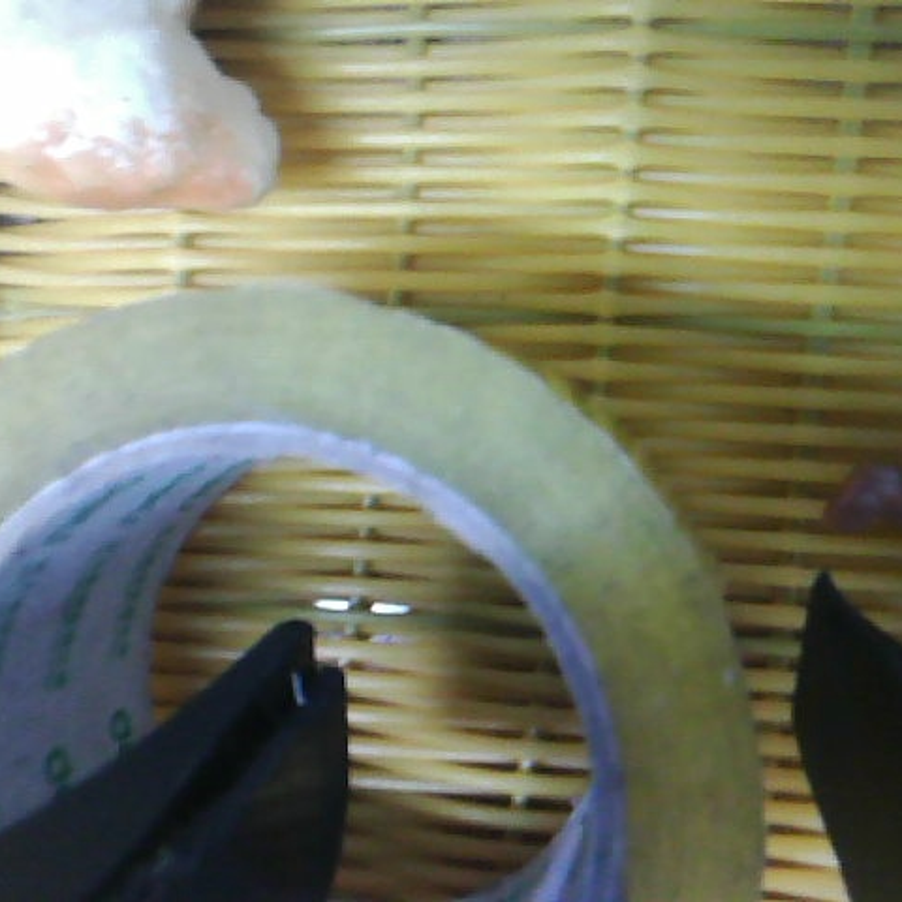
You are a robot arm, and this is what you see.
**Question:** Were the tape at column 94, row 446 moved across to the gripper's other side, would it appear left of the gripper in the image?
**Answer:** No.

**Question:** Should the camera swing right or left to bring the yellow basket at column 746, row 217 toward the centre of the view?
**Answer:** Right.

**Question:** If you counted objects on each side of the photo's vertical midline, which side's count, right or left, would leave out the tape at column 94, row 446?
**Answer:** Right.

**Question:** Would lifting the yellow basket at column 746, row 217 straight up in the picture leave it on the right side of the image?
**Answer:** Yes.

